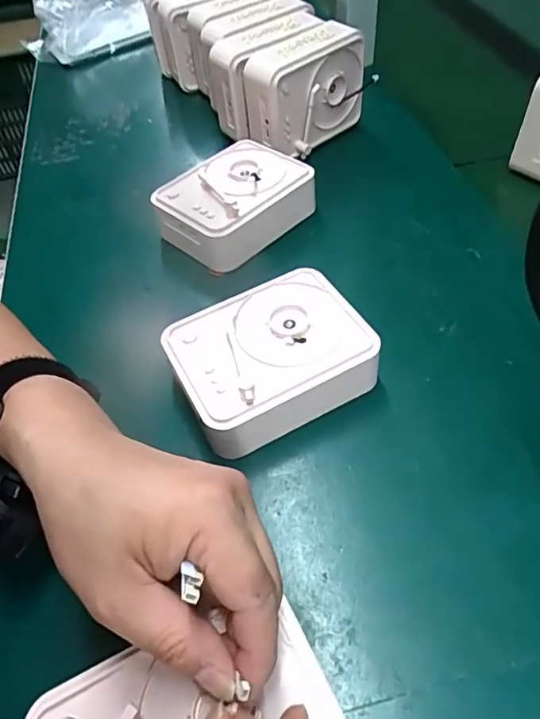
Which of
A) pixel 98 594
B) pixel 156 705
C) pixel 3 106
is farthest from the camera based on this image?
pixel 3 106

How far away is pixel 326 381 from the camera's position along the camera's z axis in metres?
0.330

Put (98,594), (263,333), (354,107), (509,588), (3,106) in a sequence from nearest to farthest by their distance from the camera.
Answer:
(98,594) < (509,588) < (263,333) < (354,107) < (3,106)

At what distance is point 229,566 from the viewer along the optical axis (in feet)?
0.661

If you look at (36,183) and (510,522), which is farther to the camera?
(36,183)

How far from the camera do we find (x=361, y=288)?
1.429 ft

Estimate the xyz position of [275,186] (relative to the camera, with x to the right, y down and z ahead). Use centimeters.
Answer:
(0.5, -15.1, 46.1)

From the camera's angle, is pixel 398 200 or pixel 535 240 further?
pixel 398 200

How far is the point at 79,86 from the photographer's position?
767mm

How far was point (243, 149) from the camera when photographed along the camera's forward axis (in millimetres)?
491

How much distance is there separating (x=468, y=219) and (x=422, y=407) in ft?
0.684

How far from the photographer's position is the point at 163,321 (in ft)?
1.740

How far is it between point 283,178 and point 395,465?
26.8 cm

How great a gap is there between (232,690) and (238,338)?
203 millimetres

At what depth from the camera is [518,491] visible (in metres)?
0.317

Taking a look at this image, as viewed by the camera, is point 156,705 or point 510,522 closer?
point 156,705

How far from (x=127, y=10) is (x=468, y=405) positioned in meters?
0.801

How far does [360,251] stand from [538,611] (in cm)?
30.0

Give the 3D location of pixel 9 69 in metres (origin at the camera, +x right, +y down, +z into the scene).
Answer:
(-0.825, -0.918, 1.669)

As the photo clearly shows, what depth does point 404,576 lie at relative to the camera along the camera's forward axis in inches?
11.68

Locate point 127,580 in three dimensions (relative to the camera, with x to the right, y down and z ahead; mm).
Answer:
(-55, 85, 203)

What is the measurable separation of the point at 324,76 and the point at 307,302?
0.891 feet

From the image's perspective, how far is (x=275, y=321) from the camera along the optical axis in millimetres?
356
